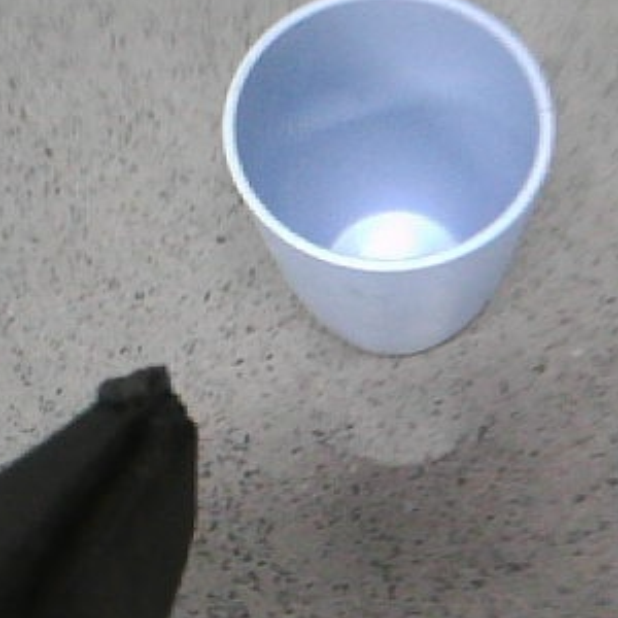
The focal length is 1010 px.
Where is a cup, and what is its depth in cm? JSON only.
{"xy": [390, 128], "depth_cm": 30.7}
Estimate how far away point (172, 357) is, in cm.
32.4
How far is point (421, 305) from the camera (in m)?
0.263
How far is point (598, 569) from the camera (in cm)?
29.6
